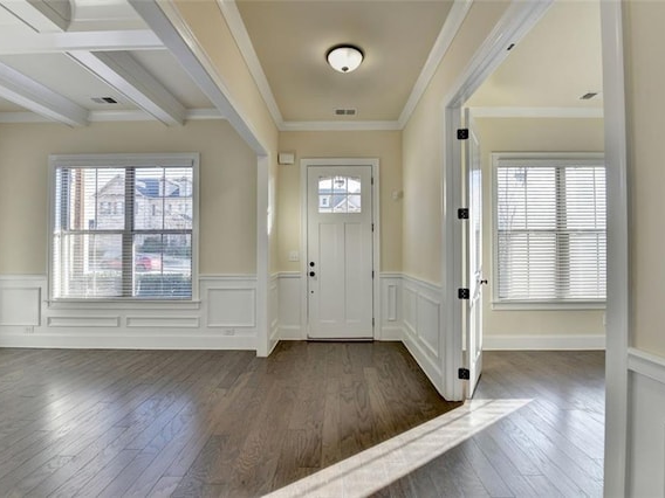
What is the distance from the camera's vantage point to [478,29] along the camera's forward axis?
217 cm

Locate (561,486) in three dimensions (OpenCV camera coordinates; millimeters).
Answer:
(1183, 1229, 1763)

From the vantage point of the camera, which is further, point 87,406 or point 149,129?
point 149,129

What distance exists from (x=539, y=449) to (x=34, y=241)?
568cm

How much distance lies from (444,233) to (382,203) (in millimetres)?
1913

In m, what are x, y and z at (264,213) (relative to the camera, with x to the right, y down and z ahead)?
(-0.78, -0.41, 4.01)

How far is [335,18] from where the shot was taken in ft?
8.43

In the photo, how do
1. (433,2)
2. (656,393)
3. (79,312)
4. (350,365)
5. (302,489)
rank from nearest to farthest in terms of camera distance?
1. (656,393)
2. (302,489)
3. (433,2)
4. (350,365)
5. (79,312)

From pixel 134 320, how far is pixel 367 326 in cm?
293

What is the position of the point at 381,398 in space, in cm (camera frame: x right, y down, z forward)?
(40, 122, 284)

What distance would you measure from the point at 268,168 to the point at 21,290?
11.4ft

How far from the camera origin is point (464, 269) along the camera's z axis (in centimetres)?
273

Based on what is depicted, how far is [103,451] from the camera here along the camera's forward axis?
7.03ft

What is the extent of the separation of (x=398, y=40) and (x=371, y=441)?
3.01 m

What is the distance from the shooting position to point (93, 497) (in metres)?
1.75

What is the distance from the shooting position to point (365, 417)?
2498 millimetres

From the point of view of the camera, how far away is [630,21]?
105 centimetres

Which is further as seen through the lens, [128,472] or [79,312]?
[79,312]

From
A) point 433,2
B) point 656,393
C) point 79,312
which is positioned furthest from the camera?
point 79,312

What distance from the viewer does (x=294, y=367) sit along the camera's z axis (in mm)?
3601

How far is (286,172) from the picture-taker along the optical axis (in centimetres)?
468

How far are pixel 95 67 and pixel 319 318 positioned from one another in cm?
349

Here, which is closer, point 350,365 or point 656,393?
point 656,393
